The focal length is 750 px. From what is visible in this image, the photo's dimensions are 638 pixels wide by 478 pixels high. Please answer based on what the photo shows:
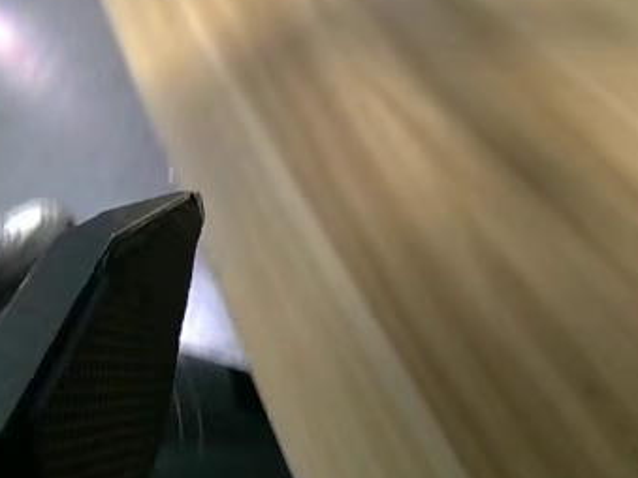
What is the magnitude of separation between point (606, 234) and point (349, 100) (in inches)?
5.85

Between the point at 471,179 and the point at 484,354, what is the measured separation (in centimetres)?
8.0

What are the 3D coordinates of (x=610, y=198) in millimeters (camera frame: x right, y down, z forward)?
(115, -16, 283)

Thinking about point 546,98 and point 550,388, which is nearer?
point 550,388

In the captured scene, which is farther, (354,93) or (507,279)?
(354,93)

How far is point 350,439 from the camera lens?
27.3cm

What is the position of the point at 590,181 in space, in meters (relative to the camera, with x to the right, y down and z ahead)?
(0.109, -0.023, 0.290)

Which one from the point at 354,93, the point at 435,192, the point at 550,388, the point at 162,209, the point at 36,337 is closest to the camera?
the point at 36,337

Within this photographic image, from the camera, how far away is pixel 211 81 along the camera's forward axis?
0.419m

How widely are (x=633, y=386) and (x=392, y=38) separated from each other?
0.218 m

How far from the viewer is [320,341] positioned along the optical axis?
30.0cm

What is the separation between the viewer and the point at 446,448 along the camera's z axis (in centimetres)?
25.7

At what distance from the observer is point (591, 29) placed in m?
0.331

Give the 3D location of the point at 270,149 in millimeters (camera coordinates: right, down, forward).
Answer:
(-24, -45, 370)

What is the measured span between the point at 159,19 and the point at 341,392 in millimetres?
296

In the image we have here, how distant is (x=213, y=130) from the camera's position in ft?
1.291

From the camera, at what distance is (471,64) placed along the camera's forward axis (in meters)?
0.350

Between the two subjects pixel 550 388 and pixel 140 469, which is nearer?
pixel 140 469

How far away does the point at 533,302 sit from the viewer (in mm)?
272

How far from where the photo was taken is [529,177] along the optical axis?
0.302 metres

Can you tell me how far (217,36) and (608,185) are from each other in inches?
10.01

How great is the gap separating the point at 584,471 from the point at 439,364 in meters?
0.062

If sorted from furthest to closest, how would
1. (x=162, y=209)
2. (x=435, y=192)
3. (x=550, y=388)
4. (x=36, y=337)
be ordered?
1. (x=435, y=192)
2. (x=550, y=388)
3. (x=162, y=209)
4. (x=36, y=337)
